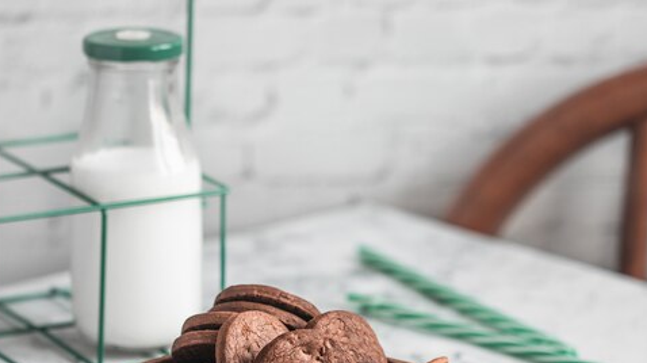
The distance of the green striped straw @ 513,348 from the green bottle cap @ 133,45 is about 229 mm.
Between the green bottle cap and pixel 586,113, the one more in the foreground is the green bottle cap.
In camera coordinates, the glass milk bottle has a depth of 977 mm.
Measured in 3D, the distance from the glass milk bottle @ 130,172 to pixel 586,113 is 393 mm.
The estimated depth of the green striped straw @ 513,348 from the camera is 1025 mm.
